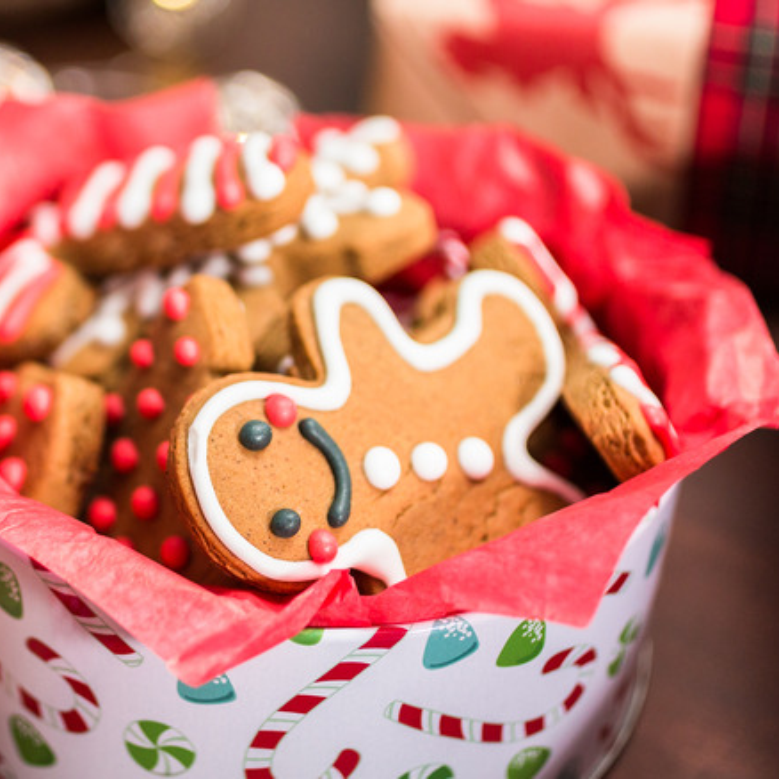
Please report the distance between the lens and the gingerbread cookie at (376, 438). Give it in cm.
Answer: Roughly 39.9 centimeters
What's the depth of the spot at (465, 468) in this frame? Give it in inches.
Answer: Roughly 16.0 inches
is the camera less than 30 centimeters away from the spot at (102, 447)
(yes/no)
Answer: No
